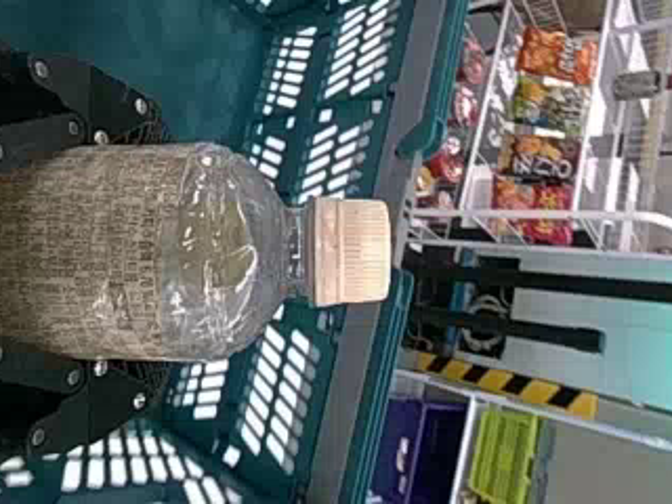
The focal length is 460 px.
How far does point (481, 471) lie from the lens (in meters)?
1.603

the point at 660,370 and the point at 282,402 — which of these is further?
the point at 660,370

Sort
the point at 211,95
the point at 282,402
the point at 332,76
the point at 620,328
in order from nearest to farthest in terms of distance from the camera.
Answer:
the point at 282,402, the point at 332,76, the point at 211,95, the point at 620,328

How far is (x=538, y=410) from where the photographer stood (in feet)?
5.034

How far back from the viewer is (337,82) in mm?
394

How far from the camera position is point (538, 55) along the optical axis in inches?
52.67

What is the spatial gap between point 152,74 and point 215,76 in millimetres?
65

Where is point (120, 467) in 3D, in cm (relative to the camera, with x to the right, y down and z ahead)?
(-14.4, 14.4, 30.6)

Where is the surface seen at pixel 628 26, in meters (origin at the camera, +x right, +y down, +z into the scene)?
(0.795, -0.613, 1.208)

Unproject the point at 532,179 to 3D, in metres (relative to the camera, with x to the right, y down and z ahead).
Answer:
(0.560, -0.207, 1.284)

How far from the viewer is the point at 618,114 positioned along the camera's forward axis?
1215mm

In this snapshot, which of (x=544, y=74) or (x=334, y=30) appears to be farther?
(x=544, y=74)

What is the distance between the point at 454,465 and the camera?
176.6 centimetres

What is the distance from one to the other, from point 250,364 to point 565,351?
70.91 inches

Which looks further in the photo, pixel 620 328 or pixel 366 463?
pixel 620 328

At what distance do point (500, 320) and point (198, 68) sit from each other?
1.325 m

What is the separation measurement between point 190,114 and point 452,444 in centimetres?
173.7

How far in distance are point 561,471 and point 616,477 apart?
0.186m

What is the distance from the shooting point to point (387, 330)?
0.960ft

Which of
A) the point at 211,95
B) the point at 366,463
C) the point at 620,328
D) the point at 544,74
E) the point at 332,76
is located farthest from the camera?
the point at 620,328

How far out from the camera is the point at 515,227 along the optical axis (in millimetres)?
1242

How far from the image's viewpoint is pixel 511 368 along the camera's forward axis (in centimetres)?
196.3

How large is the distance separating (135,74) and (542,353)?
1.912m
